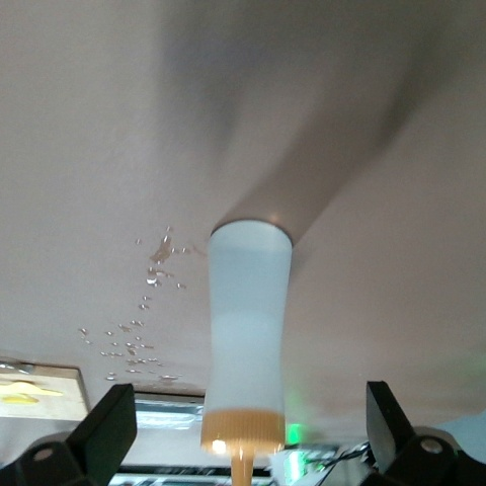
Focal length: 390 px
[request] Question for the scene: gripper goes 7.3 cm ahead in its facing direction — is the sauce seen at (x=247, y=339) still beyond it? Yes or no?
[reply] Yes.
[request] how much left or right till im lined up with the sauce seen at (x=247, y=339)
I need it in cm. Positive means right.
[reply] -0.8
